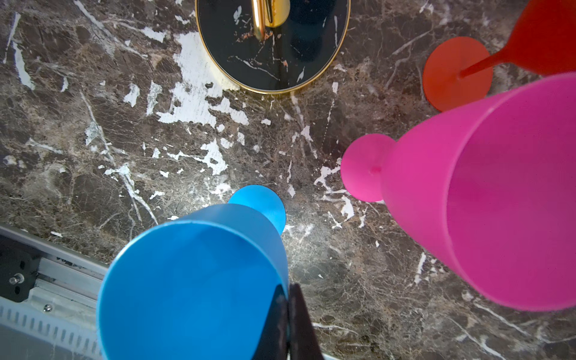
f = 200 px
* **viewer distance to the spot at (78, 301):** 27.0 cm
* **camera range to the spot at (369, 110):** 22.9 cm
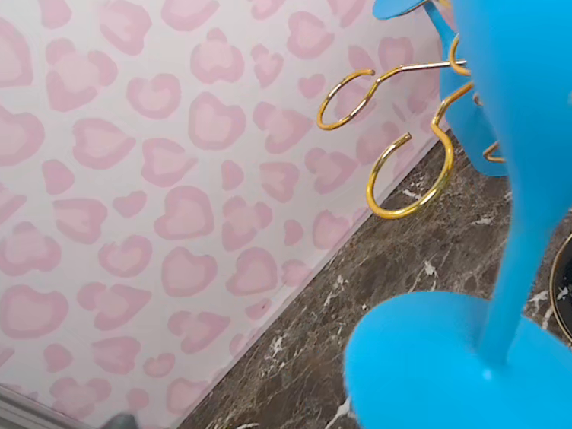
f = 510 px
* **viewer distance to the spot at (506, 293):** 12.2 cm
* **camera range to the spot at (116, 241):** 70.0 cm
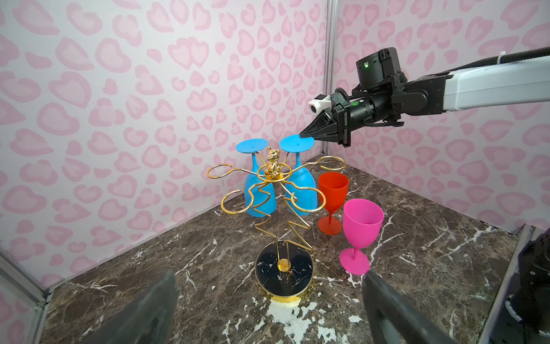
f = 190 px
* **viewer distance to the spot at (336, 262):** 52.5 cm
* **camera range to the spot at (113, 204):** 59.6 cm
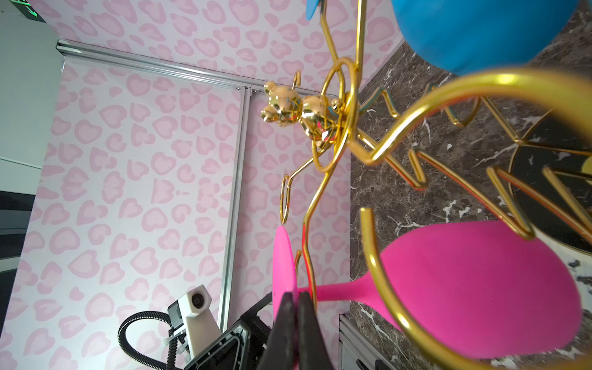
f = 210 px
* **viewer distance to the stem @ (333, 290):** 11.6 cm
* **camera range to the spot at (384, 239):** 51.9 cm
